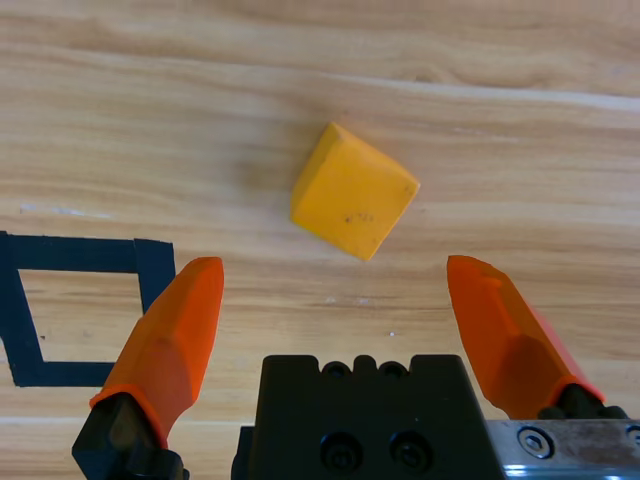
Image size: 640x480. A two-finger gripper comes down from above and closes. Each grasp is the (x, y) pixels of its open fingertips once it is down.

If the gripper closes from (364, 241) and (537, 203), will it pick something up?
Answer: No

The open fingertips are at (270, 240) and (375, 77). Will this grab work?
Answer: Yes

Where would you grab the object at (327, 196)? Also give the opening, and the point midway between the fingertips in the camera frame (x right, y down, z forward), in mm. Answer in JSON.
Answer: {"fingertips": [[257, 179], [430, 189]], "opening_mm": 83, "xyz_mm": [12, -30, 184]}

